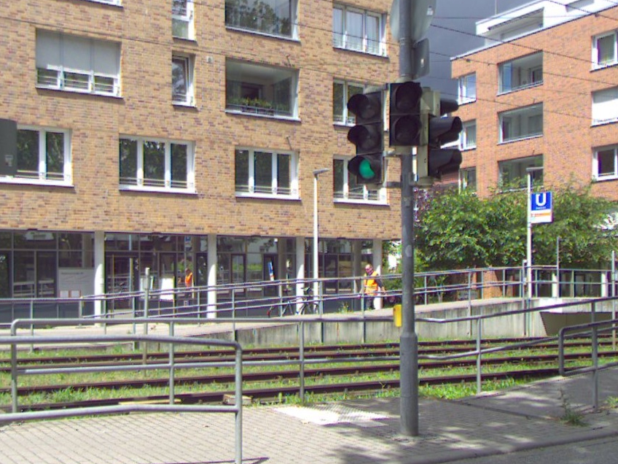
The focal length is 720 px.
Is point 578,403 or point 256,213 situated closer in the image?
point 578,403

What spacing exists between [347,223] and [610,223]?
46.6 ft

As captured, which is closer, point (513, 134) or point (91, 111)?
point (91, 111)

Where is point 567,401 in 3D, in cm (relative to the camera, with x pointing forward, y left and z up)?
(823, -276, -178)

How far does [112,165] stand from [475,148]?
94.2ft

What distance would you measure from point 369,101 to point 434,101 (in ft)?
2.15

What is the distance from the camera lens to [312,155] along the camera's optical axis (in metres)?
26.6

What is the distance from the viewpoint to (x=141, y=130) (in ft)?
73.8

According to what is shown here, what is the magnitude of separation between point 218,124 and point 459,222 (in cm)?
1270

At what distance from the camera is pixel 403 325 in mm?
6691

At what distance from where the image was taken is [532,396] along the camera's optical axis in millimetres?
8663

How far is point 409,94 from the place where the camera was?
6453mm

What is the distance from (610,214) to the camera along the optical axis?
128ft

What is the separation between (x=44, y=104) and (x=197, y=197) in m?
5.71

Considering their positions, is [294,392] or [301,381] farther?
[301,381]

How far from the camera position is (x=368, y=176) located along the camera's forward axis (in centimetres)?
670

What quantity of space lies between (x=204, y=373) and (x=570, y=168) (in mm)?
34217

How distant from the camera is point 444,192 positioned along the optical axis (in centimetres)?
3103

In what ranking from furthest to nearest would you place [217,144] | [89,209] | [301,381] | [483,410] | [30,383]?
[217,144] > [89,209] > [301,381] > [30,383] > [483,410]

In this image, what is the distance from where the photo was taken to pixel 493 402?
8.35 metres

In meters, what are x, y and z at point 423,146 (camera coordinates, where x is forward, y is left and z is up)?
(6.46, -0.96, 0.70)

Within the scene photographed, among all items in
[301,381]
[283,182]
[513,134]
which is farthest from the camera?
[513,134]

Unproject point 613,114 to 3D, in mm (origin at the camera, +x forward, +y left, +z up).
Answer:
(39217, -15027, 5624)
